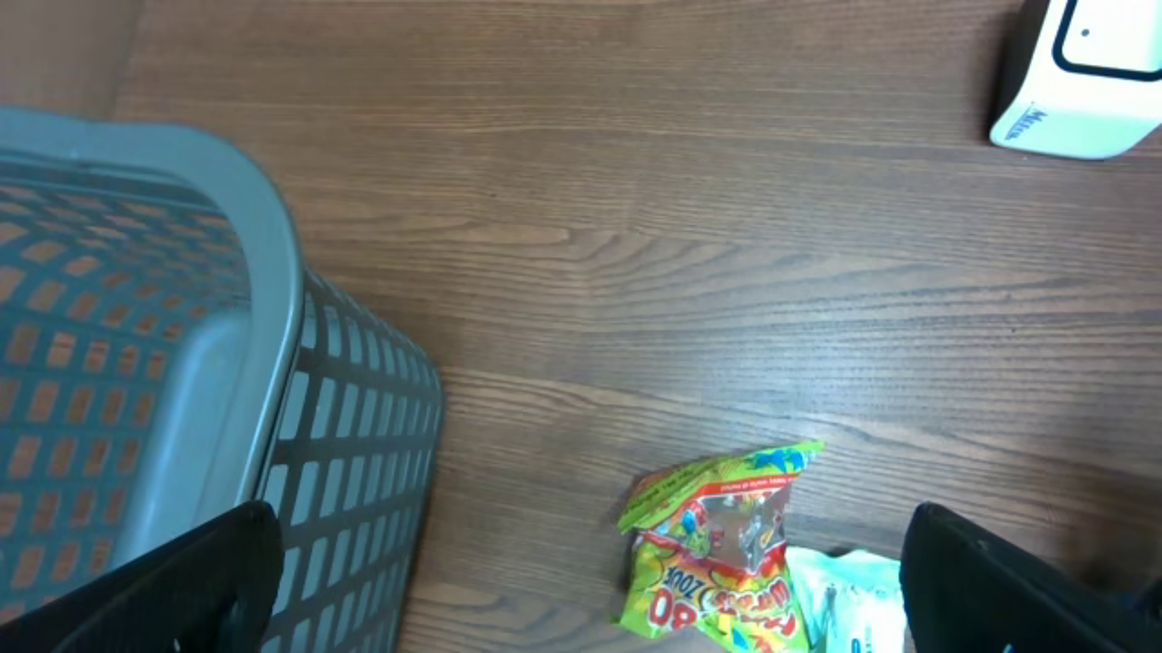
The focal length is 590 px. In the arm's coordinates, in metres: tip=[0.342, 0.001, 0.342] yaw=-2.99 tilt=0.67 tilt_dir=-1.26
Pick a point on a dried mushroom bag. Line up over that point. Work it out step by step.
Dried mushroom bag: at (703, 510)
Spot straight below the gripper: (639, 470)
Gap right in the image ≈ 0.043 m
Gap up in the image ≈ -0.023 m
Image right, in the arm's axes = (cos(yaw), sin(yaw)) = (cos(-2.99), sin(-2.99)) = (-0.989, -0.151)
Image up, in the arm's axes = (-sin(yaw), cos(yaw)) = (0.151, -0.989)
Move = gap right × image right + gap up × image up = 0.043 × (-0.989, -0.151) + (-0.023) × (0.151, -0.989) = (-0.046, 0.016) m
Goal = tip + move = (0.342, 0.001) + (-0.046, 0.016) = (0.296, 0.017) m
Distance to move = √((-0.046)² + 0.016²) = 0.049 m
Lined up before the move (within 0.02 m)? 0.049 ≥ 0.02, so no
